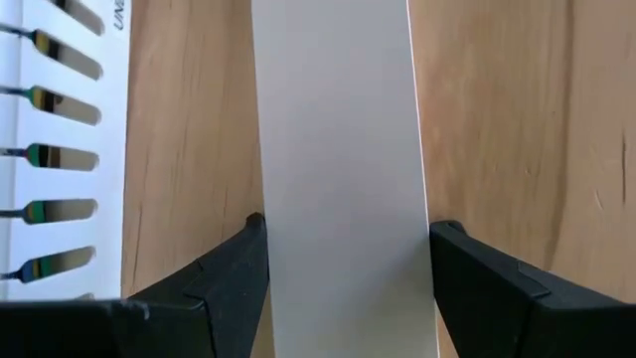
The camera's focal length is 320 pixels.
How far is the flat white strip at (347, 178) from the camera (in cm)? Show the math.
True size ≈ 4.7 cm
Edges: (263, 184), (423, 173)
Apparent size = √((423 - 263)² + (184 - 173)²) = 160 px
Depth = focal length · true size / apparent size = 320 · 4.7 / 160 = 9.4 cm
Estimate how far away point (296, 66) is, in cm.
9.7
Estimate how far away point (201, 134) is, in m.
0.10
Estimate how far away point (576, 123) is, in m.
0.09
